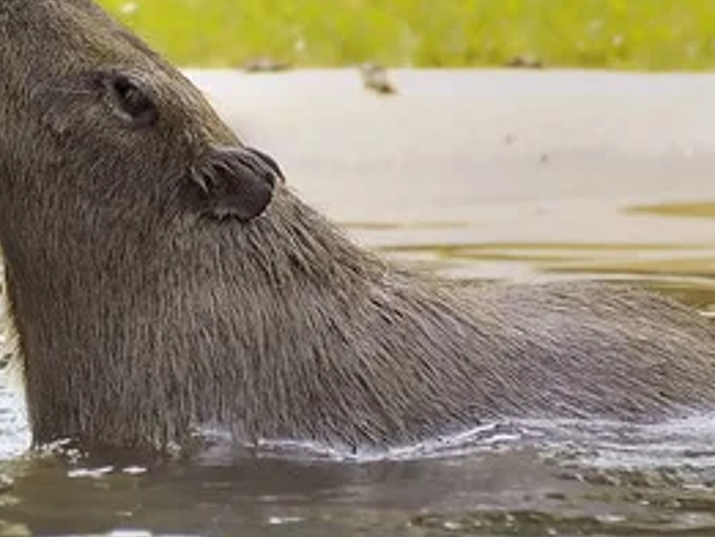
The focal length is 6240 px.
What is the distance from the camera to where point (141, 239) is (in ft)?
40.6

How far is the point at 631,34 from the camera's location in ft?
84.3

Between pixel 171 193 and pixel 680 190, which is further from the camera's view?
pixel 680 190

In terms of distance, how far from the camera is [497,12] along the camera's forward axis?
2668 cm

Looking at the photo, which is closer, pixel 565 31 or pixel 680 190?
pixel 680 190

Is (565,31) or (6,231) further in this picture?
(565,31)

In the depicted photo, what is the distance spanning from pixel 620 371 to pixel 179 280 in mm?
890

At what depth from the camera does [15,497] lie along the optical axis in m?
11.5

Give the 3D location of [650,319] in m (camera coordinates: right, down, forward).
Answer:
(0.59, 0.10, 12.53)

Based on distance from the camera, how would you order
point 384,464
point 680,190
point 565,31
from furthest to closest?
point 565,31, point 680,190, point 384,464

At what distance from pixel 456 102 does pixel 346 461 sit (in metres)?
10.5

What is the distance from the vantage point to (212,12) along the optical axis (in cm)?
2666

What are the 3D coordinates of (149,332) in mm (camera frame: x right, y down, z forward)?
(-410, 127, 12291)

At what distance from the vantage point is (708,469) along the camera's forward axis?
11.6m

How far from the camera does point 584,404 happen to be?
12.1m

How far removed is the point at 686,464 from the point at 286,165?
32.9 feet

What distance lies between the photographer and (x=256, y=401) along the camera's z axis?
40.1 feet

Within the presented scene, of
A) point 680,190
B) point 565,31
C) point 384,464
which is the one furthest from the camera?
point 565,31

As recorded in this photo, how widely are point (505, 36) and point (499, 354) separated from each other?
13.8 meters

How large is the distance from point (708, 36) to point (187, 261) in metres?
13.4

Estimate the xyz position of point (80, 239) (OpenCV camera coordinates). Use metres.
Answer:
(-0.55, -0.06, 12.38)

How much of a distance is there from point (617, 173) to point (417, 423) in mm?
9308

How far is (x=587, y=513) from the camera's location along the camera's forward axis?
10921mm
